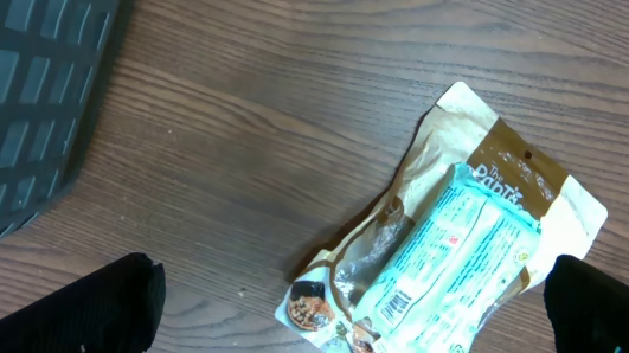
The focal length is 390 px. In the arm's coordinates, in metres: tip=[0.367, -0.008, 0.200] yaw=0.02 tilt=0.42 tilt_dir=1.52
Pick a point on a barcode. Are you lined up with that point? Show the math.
Barcode: at (398, 305)
Where the gripper would land: (332, 174)
Gap right in the picture ≈ 0.043 m
Gap up in the picture ≈ -0.081 m
Picture right, in the arm's axes = (cos(yaw), sin(yaw)) = (cos(0.02), sin(0.02)) = (1.000, 0.020)
Picture up, in the arm's axes = (-sin(yaw), cos(yaw)) = (-0.020, 1.000)
Move = gap right × picture right + gap up × picture up = 0.043 × (1.000, 0.020) + (-0.081) × (-0.020, 1.000) = (0.045, -0.080) m
Target = tip + move = (0.367, -0.008) + (0.045, -0.080) = (0.412, -0.088) m
Distance to move = √(0.045² + (-0.080)²) = 0.092 m
Lined up (within 0.02 m)? 0.092 ≥ 0.02, so no
